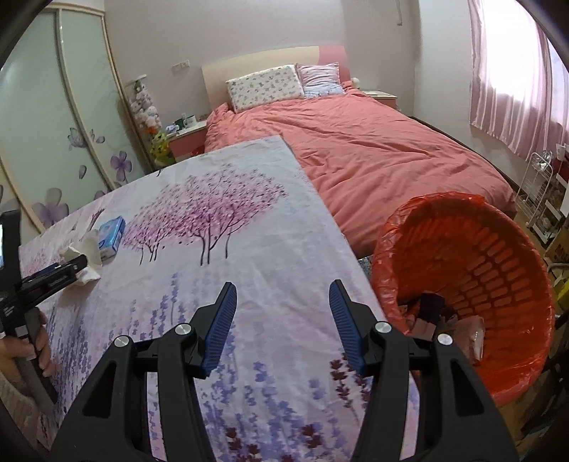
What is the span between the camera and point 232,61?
1552mm

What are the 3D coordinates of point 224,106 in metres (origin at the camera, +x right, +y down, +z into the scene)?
(-0.549, -1.128, 1.689)

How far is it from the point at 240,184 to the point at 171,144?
73.15 inches

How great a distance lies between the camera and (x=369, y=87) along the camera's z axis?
204.7cm

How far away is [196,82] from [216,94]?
271 millimetres

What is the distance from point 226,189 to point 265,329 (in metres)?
0.214

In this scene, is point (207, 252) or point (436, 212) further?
point (436, 212)

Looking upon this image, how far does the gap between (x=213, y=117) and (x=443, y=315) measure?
1941mm

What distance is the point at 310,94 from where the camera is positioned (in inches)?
68.01

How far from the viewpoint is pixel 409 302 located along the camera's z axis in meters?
0.354

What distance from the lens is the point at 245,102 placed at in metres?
1.657

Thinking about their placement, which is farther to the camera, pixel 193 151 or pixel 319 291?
pixel 193 151

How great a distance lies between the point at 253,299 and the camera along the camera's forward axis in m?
0.178

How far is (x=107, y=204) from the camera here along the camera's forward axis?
367 millimetres

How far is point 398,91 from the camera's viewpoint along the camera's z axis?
6.924ft

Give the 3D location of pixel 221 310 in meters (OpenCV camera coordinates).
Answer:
(-0.030, 0.036, 0.093)

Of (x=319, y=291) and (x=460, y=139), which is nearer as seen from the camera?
(x=319, y=291)

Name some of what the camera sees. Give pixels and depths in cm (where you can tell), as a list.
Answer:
- coral cover (373, 149): 90.3 cm
- white wire rack (537, 199)
- red bag (444, 199): 24.3 cm
